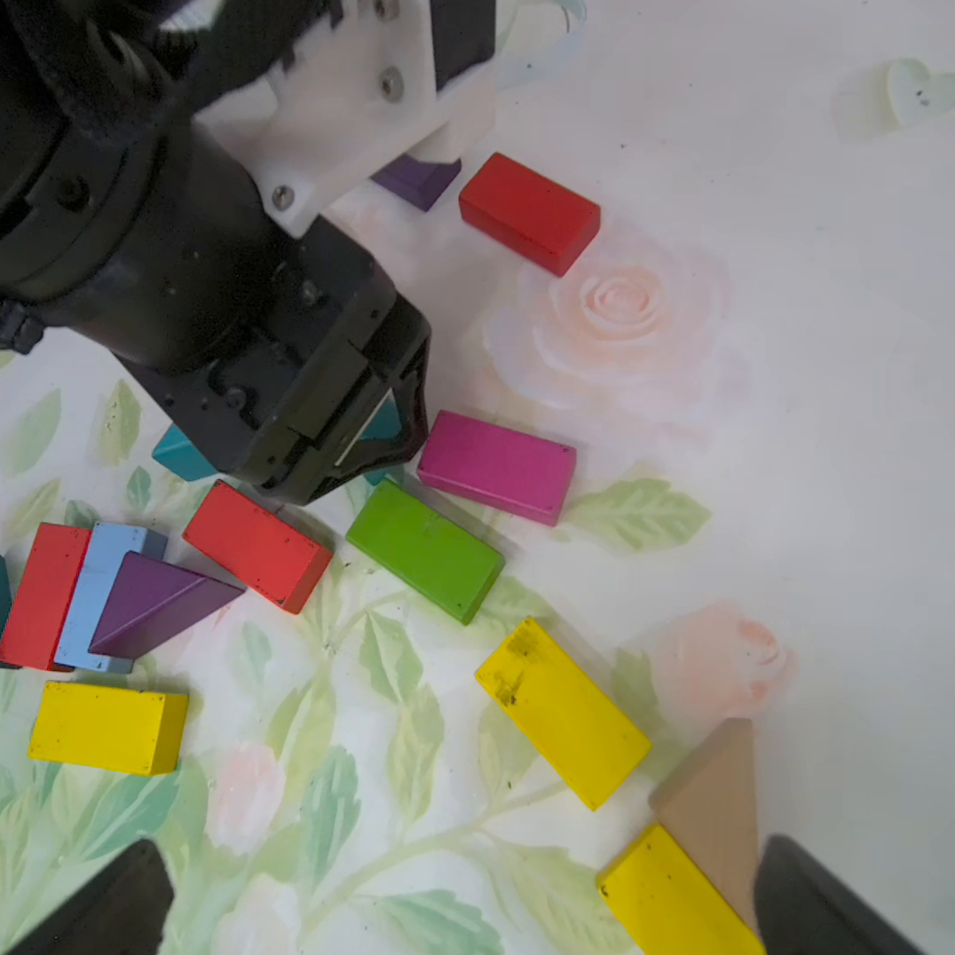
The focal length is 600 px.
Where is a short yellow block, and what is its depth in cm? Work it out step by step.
Position in the image: (106, 729)
Edges: (37, 718), (181, 737)
Size in the image = √((181 − 37)² + (737 − 718)²) = 145 px
True size ≈ 6.2 cm
Distance = focal length × true size ÷ size in the image = 600 × 6.2 ÷ 145 = 25.7 cm
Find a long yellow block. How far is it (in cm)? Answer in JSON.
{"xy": [564, 709], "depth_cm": 21.0}
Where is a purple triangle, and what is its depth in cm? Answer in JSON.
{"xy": [157, 603], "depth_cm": 23.8}
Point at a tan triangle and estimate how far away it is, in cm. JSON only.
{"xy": [714, 807], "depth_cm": 18.2}
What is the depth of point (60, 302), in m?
0.133
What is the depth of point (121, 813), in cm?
24.7
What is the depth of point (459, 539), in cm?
23.6
